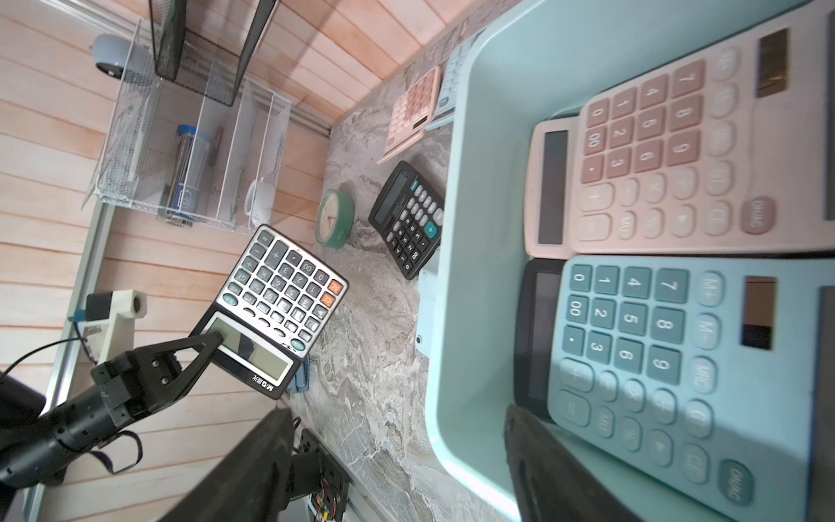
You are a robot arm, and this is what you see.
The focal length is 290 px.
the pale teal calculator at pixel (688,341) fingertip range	17.3 cm
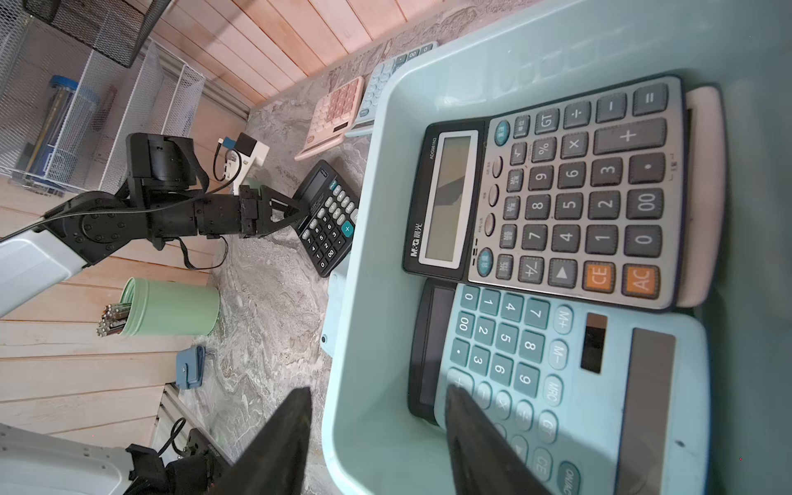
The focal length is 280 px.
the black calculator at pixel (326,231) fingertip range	35.2 cm
